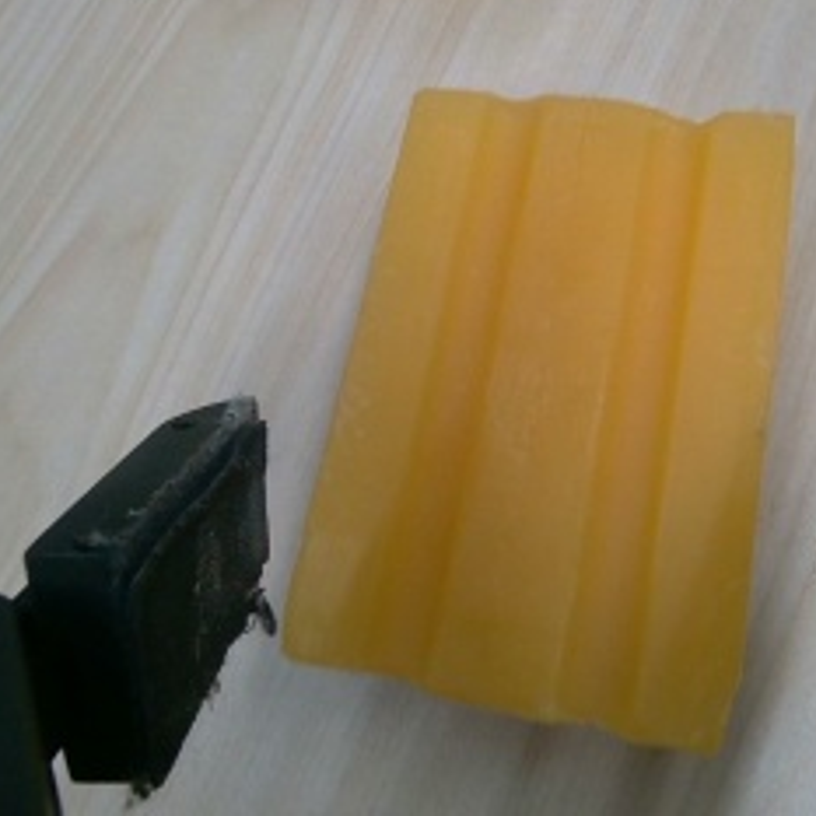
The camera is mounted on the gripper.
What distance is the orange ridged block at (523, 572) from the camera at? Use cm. 11.7 cm
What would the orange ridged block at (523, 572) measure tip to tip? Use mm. 104 mm
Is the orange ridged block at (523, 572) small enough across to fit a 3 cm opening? no
